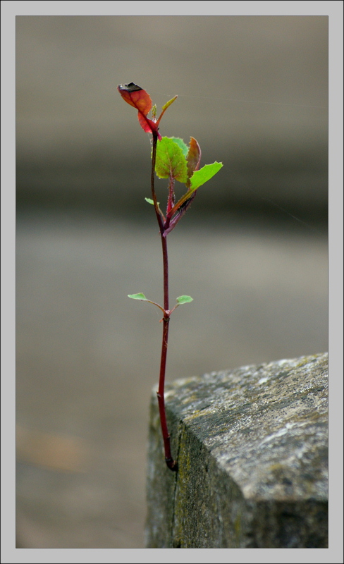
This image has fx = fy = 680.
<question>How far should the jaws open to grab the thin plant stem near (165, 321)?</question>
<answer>2 mm.</answer>
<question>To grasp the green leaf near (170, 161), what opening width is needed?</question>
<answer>10 mm.</answer>
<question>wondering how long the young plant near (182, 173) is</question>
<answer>119 mm.</answer>
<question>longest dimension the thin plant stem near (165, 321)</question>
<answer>119 mm.</answer>
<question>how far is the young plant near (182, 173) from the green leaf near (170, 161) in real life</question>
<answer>6 mm.</answer>
